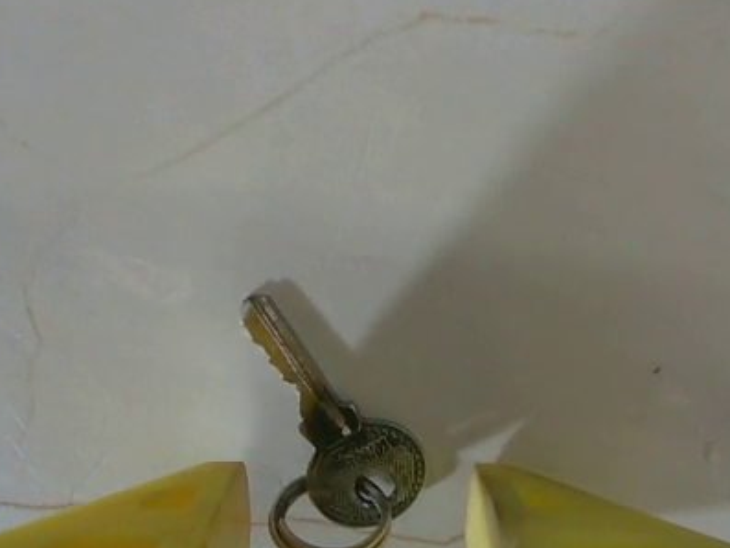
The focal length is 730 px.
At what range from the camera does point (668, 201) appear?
8.2 cm

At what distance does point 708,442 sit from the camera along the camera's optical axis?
91 mm

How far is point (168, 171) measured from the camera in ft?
0.29

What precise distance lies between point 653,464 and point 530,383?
0.75 inches

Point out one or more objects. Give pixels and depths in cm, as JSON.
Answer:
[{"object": "key", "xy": [313, 392], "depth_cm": 9.4}]

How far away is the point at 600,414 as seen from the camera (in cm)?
9.1

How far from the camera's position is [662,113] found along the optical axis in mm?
79

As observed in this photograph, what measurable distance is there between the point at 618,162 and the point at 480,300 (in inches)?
0.88

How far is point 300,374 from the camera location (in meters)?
0.09

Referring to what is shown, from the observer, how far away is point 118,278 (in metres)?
0.09

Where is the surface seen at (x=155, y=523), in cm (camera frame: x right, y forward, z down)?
(-2.2, 7.5, 2.6)

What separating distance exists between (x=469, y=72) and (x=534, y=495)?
48 millimetres

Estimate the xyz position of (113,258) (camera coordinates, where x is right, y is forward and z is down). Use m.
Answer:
(-0.032, 0.092, -0.002)

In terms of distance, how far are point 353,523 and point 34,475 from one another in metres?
0.05

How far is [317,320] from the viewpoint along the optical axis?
9.1cm
